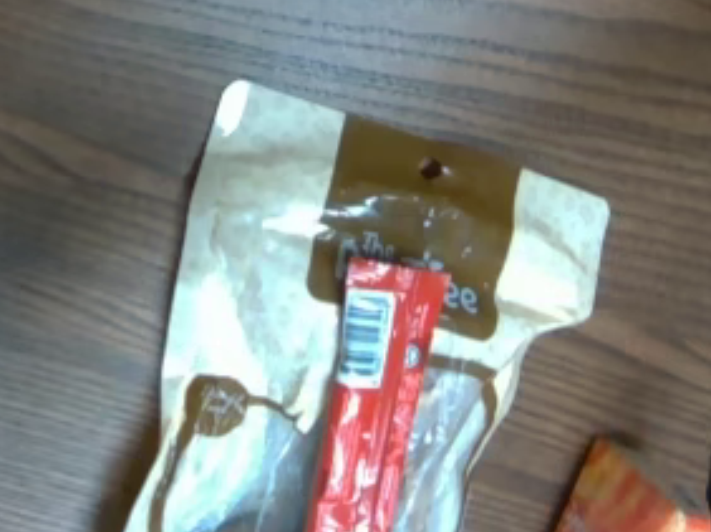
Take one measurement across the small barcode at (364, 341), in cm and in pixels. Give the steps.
Actual span ≈ 3.3 cm
Endpoints: (358, 388), (371, 290)
Span in the image = √((371 − 358)² + (388 − 290)²) = 99 px
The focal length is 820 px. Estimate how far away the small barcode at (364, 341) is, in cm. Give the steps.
Distance from the camera = focal length × actual span / span in the image = 820 × 3.3 / 99 = 27.3 cm
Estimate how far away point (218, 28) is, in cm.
27.7
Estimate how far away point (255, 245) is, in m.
0.27
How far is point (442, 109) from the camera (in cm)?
29.5
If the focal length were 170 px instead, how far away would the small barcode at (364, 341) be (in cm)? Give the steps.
Distance from the camera = focal length × actual span / span in the image = 170 × 3.3 / 99 = 5.7 cm
